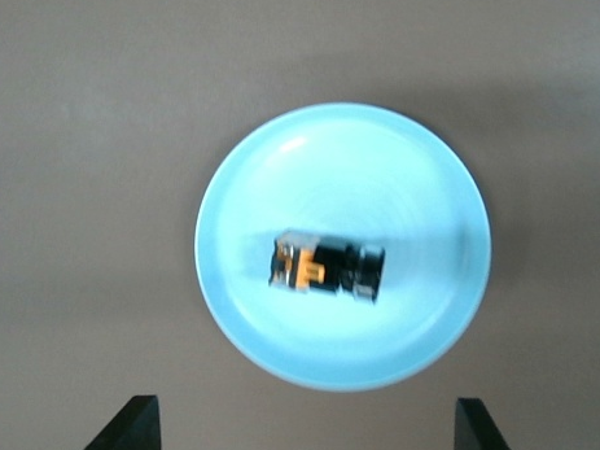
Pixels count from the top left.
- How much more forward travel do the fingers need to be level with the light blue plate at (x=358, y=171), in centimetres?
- approximately 15.7cm
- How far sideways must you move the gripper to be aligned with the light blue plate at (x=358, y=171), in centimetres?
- right 2.2cm
